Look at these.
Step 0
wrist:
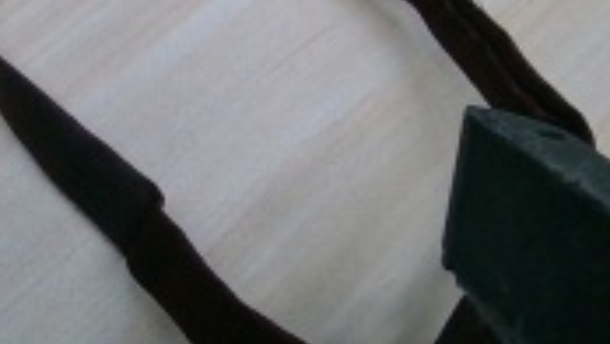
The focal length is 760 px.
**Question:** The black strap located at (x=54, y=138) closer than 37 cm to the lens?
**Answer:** yes

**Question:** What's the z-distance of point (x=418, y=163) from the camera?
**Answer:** 17.2 cm

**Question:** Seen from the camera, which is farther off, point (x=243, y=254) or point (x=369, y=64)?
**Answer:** point (x=369, y=64)

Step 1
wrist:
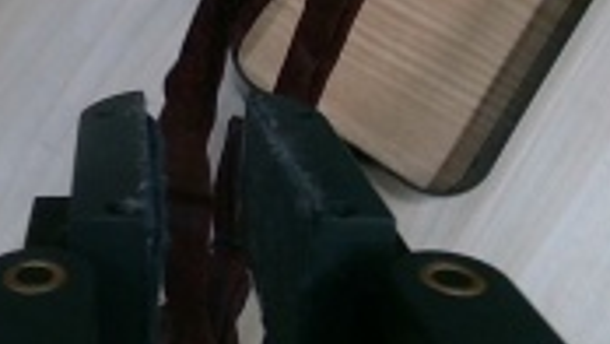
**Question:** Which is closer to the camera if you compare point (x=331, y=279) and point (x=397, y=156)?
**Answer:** point (x=331, y=279)

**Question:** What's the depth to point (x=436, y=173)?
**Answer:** 29.7 cm

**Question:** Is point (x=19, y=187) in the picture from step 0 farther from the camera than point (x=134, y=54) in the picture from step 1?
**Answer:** no

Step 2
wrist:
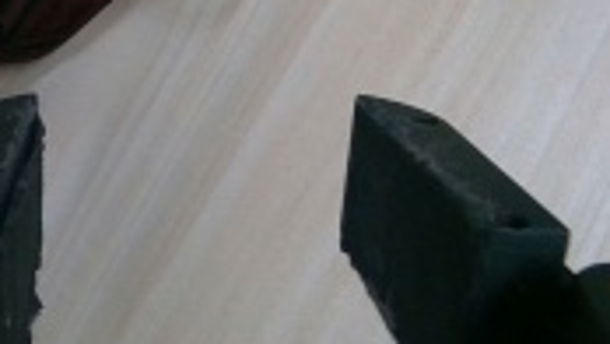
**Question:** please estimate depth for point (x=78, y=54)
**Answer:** 24.5 cm

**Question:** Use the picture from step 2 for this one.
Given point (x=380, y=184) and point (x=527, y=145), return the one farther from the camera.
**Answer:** point (x=527, y=145)

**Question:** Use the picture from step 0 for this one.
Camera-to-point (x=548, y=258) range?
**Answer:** 8.9 cm

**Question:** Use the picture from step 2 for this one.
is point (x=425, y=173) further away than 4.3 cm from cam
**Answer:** yes

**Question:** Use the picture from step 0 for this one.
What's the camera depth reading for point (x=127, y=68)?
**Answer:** 16.9 cm

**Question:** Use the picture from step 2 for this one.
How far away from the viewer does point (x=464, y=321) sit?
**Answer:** 8.1 cm

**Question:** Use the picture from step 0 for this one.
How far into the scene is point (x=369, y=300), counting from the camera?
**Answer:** 15.7 cm

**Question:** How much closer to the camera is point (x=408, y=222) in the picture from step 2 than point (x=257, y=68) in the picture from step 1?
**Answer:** 19.9 cm

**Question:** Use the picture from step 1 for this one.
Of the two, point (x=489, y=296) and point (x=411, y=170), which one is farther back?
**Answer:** point (x=411, y=170)

